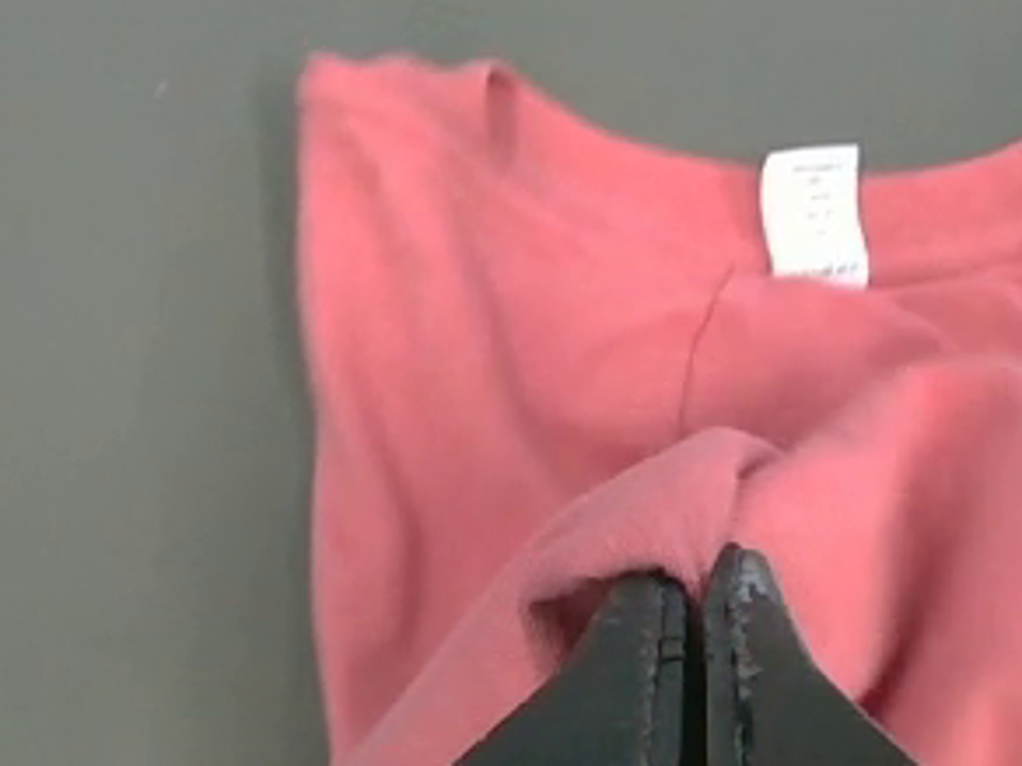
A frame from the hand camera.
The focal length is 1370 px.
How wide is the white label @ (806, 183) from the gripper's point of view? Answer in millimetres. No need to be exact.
24
